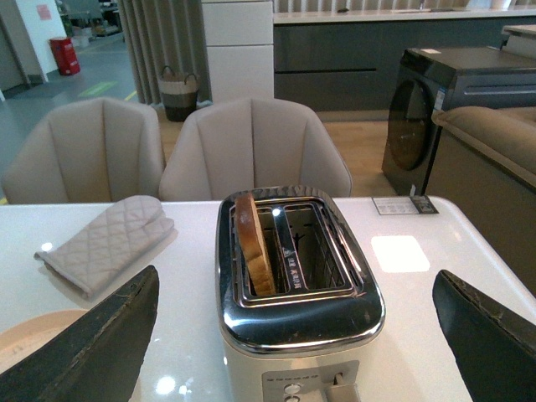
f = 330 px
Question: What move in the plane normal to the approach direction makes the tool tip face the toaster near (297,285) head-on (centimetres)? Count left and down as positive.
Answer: (-1.9, 15.3)

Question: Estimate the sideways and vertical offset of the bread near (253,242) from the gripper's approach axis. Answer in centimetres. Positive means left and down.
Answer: (2.3, 12.1)

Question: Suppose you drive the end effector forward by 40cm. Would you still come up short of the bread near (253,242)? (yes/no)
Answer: no

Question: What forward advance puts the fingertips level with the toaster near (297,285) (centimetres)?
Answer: 15.8

